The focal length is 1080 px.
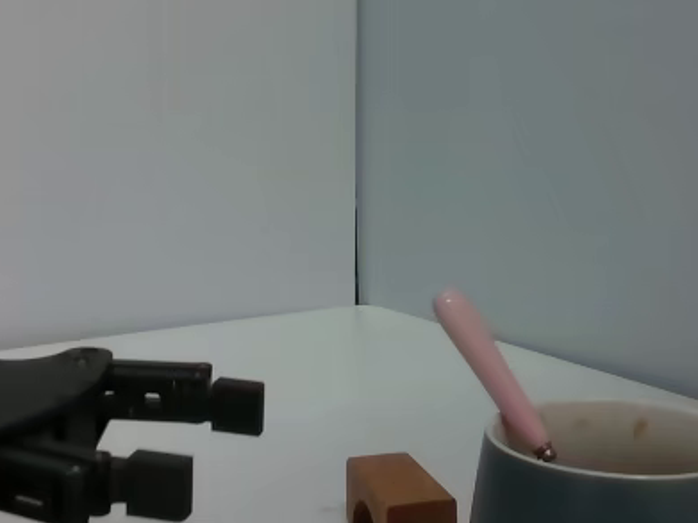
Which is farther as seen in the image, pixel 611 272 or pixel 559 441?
pixel 611 272

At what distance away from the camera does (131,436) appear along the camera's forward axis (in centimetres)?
63.1

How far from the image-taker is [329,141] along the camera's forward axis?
985mm

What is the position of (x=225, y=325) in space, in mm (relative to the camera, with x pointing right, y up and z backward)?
(-105, -55, -934)

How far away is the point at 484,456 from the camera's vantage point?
33.4 cm

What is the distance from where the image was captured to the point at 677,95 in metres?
0.700

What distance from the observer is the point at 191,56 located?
0.912 meters

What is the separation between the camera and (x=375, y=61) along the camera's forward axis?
3.165 feet

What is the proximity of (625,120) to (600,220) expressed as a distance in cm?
7.5

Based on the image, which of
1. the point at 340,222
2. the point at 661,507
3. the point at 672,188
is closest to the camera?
the point at 661,507

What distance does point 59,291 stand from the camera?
0.892 metres

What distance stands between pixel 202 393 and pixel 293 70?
0.570 m

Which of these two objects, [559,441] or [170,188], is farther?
[170,188]

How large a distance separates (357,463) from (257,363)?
32.0 cm

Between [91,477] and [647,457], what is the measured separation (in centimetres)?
17.7

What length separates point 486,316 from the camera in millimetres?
879

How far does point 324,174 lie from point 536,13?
27.2cm

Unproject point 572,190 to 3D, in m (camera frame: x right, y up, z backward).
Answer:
(0.164, 0.052, -0.786)

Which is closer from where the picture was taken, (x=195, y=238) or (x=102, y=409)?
(x=102, y=409)

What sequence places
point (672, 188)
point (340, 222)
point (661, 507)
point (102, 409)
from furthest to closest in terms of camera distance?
point (340, 222), point (672, 188), point (102, 409), point (661, 507)

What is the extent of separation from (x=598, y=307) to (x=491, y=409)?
0.467 feet

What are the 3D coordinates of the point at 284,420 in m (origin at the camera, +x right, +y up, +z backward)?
(-0.039, -0.095, -0.659)

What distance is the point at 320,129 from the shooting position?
97.9 centimetres
